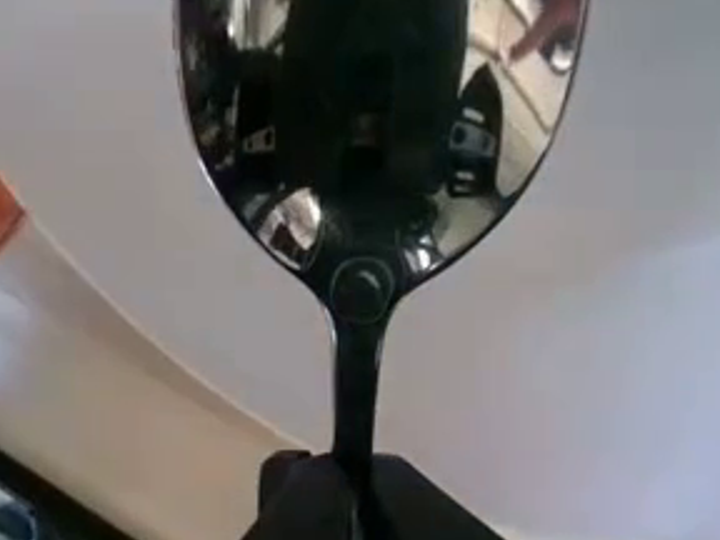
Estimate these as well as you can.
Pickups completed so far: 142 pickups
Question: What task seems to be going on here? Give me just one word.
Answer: Grasping

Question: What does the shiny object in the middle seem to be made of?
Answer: Polished metal

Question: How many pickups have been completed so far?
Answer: 142 pickups

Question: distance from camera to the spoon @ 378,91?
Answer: Approx. 3.7 inches

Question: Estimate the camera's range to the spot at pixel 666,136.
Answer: Approx. 5.8 inches

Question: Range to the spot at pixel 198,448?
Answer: Approx. 14.4 inches

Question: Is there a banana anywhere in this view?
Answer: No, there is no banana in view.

